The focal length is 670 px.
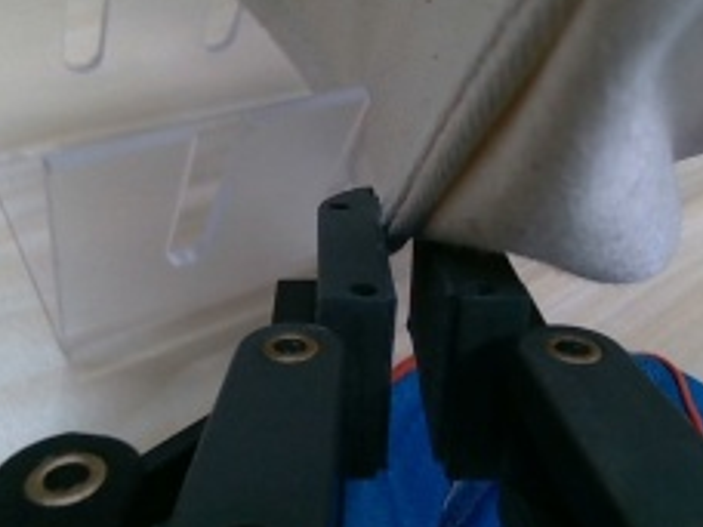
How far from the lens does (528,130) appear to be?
88 mm

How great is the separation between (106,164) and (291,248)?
6.8 cm

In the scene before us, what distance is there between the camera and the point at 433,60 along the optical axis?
3.83 inches

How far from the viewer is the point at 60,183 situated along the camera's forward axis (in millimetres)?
108

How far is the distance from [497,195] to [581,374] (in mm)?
31

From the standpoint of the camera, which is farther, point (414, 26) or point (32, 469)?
point (414, 26)

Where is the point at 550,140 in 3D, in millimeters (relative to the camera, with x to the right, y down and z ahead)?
(26, -16, 86)

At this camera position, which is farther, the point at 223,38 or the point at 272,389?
the point at 223,38

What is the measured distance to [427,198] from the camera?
0.338 feet

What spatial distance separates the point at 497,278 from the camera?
3.53 inches

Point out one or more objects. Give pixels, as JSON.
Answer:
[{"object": "white cloth cap", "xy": [624, 97]}, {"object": "clear plastic stand", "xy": [146, 189]}]

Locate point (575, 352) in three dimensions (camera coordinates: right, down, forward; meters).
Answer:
(0.026, 0.011, 0.079)

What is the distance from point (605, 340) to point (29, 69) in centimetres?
15.0

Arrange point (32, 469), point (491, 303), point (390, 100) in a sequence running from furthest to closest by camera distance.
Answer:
point (390, 100)
point (491, 303)
point (32, 469)

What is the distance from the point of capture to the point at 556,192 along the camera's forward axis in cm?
8.9

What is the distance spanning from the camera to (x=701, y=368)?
0.710ft

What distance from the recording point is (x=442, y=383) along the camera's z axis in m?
0.088

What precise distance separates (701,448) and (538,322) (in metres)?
0.031
